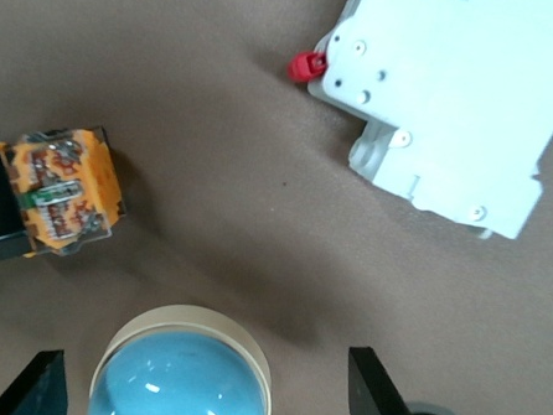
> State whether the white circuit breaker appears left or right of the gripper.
right
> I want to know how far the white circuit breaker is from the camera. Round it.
12 centimeters
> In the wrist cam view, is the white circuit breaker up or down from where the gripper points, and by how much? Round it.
up: 10 centimeters
